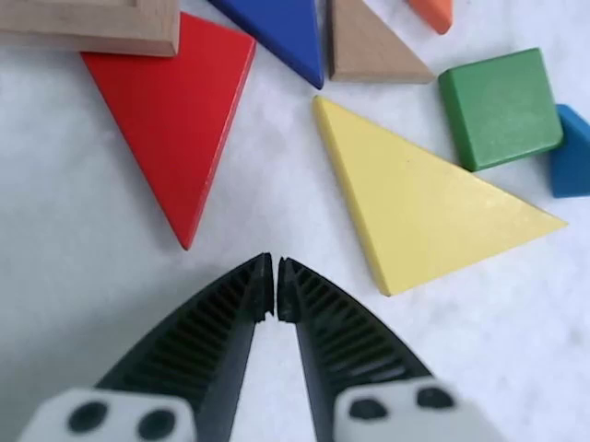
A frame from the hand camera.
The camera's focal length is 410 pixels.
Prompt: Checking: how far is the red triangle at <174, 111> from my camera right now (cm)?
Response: 14.3 centimeters

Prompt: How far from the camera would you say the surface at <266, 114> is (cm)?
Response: 15.6 centimeters

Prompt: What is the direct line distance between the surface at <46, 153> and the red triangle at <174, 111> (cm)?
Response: 4.7 centimeters

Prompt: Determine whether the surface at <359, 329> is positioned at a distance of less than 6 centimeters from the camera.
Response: No

